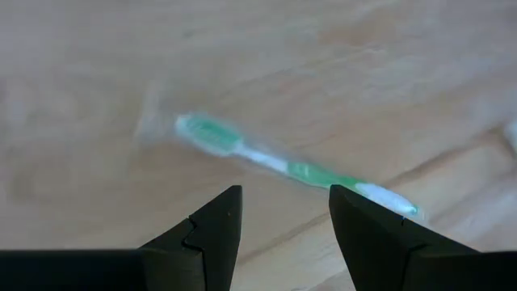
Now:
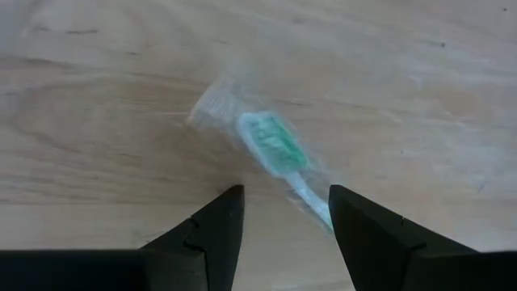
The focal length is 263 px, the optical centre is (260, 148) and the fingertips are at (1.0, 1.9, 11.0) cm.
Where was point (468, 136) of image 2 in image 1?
[379, 57]
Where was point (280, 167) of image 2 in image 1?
[225, 146]
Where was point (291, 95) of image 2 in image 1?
[213, 90]
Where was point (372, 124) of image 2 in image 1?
[292, 83]
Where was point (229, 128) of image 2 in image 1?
[172, 134]
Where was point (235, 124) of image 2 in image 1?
[174, 129]
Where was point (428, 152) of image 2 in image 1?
[351, 84]
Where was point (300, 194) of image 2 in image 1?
[253, 160]
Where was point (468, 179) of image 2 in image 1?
[399, 92]
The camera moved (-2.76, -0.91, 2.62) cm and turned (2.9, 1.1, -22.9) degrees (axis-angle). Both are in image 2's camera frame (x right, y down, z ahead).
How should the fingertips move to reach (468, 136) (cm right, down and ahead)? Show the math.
Same point in image 1: (379, 57)
Lens distortion: small
Without the rotation = (379, 57) rotated by (-2.9, -1.1, 22.9) degrees = (395, 123)
Disparity in x = 395 − 468 = -73 px
Pixels from centre = 395 − 260 = 135 px
Depth = (focal length × move right − pixels from centre × move ahead) / disparity = (263 × (-2.76) − 135 × 2.62) / (-73) = (-725.88 − 353.7) / (-73) = -1079.58 / (-73) = 14.8 cm
Right of the camera ≈ 11.9 cm
Down from the camera ≈ -0.7 cm
From the fingertips = (right, down, depth) − fingertips = (11.9, -0.7, 14.8) − (1.0, 1.9, 11.0) = (10.9, -2.6, 3.8) cm
Between the fingers? no
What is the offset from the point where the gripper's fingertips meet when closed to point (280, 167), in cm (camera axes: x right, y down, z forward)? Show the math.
Same point in image 1: (225, 146)
Lens distortion: small
Without the rotation = (225, 146) rotated by (-2.9, -1.1, 22.9) degrees = (221, 144)
Disparity in x = 221 − 280 = -59 px
Pixels from centre = 221 − 260 = -39 px
Depth = (focal length × move right − pixels from centre × move ahead) / disparity = (263 × (-2.76) − (-39) × 2.62) / (-59) = (-725.88 − (-102.18)) / (-59) = -623.7 / (-59) = 10.6 cm
Right of the camera = (x − centre x) × depth / focal length = (280 − 260) × 10.6 / 263 = 0.8 cm
Down from the camera = (y − centre y) × depth / focal length = (167 − 148) × 10.6 / 263 = 0.8 cm
From the fingertips = (right, down, depth) − fingertips = (0.8, 0.8, 10.6) − (1.0, 1.9, 11.0) = (-0.2, -1.1, -0.4) cm
Between the fingers? maybe
